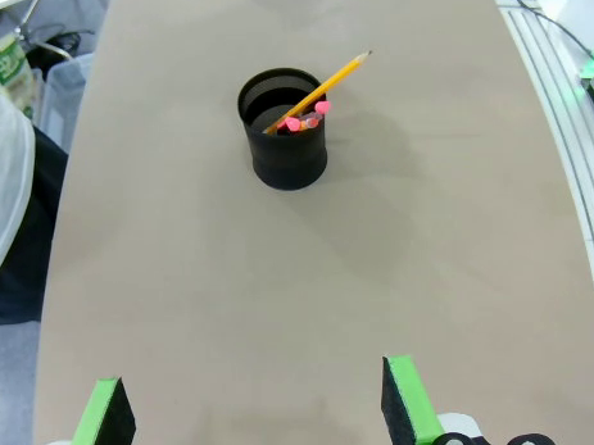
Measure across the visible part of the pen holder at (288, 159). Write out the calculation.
Actual span ≈ 12.3 cm
Edges: (275, 70), (291, 188)
Span in the image = √((291 − 275)² + (188 − 70)²) = 119 px
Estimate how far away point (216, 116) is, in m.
0.55
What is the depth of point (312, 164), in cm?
46.2
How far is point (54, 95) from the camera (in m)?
1.81
